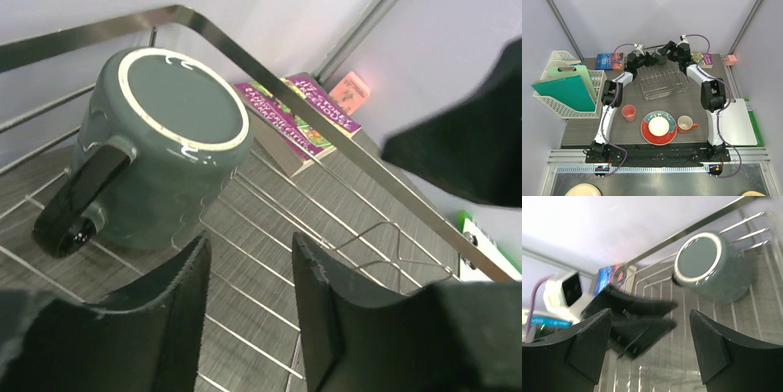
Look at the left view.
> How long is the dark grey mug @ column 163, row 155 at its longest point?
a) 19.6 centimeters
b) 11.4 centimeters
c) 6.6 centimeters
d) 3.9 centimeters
b
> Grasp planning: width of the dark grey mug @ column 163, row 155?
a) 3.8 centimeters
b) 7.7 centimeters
b
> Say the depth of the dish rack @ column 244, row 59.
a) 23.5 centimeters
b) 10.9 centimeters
a
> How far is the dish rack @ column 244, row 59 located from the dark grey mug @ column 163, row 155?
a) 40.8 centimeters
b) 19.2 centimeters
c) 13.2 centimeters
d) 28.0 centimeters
c
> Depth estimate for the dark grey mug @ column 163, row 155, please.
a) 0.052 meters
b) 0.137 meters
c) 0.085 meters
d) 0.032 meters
b
